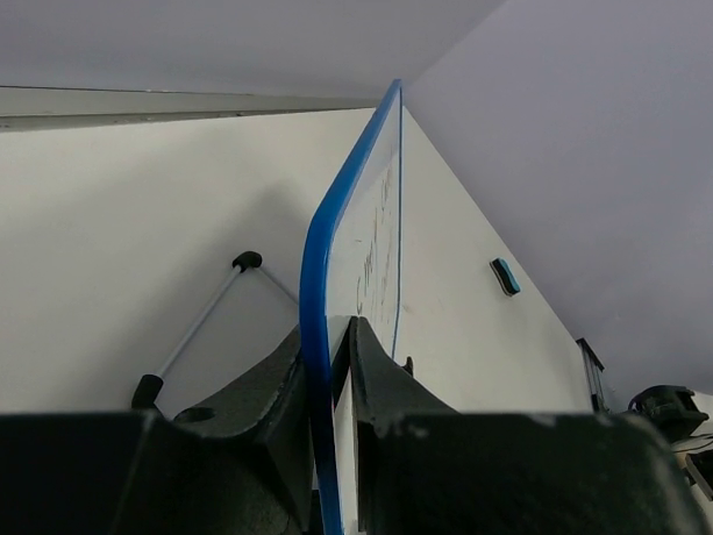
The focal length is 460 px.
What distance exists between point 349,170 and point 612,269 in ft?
3.470

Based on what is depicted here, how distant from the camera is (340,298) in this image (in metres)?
0.122

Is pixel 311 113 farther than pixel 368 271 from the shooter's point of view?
Yes

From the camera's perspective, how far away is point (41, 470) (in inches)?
1.26

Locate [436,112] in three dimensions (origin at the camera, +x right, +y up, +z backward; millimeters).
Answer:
(184, 356, -1055)

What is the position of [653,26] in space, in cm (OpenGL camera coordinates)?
(56.2, 45.7, -87.0)

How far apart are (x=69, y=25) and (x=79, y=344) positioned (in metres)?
0.195

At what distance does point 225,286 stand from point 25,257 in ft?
0.383

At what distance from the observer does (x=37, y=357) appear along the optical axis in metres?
0.199

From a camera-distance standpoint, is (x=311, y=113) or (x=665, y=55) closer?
(x=311, y=113)

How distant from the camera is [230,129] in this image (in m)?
0.420

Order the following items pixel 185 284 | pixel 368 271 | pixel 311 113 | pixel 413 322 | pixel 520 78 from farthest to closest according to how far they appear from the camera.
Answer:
pixel 520 78 → pixel 311 113 → pixel 413 322 → pixel 185 284 → pixel 368 271

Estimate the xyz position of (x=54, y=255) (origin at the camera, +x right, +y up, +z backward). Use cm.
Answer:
(-15.4, 0.6, -22.9)

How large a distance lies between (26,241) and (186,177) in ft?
0.437

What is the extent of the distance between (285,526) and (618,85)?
107.6 cm

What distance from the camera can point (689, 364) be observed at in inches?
40.77

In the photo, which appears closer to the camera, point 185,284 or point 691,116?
point 185,284

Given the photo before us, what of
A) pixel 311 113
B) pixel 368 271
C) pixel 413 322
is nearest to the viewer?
pixel 368 271

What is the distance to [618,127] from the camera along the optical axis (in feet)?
3.083

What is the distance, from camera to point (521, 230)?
1.072 metres

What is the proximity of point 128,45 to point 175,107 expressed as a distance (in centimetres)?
7.3

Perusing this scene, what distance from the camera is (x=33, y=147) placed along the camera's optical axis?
253 millimetres

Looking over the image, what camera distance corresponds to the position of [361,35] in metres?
0.590
